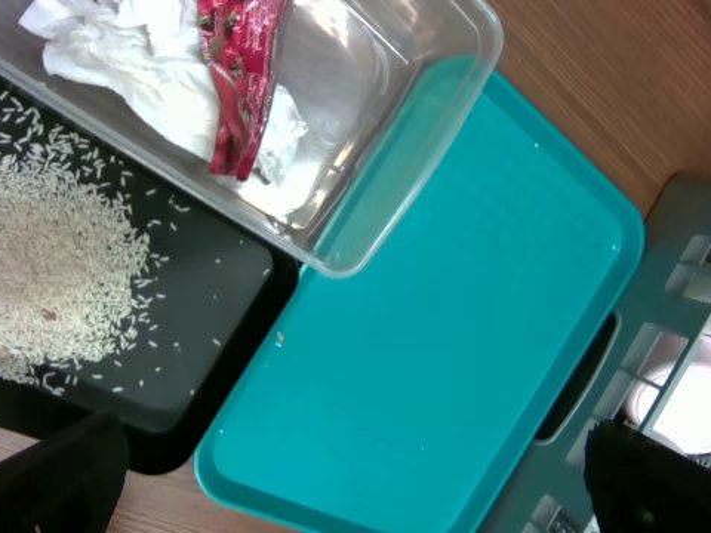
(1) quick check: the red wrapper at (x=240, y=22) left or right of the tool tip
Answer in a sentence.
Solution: Aligning the TCP with the red wrapper at (x=240, y=22) requires a shift to the left.
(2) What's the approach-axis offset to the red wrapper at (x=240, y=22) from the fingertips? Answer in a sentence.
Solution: The along-axis distance from the fingertips to the red wrapper at (x=240, y=22) works out to 24.9cm.
